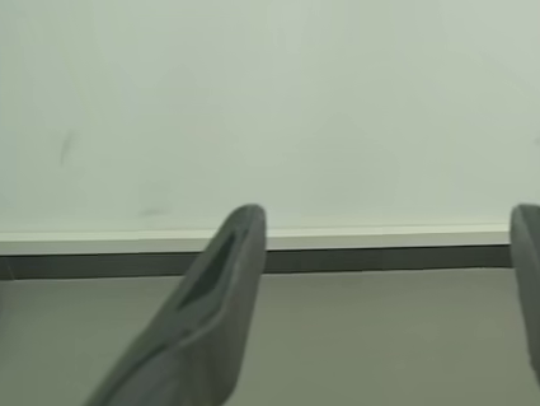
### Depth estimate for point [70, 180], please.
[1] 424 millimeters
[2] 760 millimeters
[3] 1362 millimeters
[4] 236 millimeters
2

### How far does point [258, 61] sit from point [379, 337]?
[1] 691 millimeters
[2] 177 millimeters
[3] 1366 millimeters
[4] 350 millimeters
4

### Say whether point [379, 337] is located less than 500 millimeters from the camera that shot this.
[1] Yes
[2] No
2

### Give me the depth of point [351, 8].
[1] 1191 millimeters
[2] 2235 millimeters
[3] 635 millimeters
3

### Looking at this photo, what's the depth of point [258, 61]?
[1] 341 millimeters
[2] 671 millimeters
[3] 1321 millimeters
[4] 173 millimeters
2

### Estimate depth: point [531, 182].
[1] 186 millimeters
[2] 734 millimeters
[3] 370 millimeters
2

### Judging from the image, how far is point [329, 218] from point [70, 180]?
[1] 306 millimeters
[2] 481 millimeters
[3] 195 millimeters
1

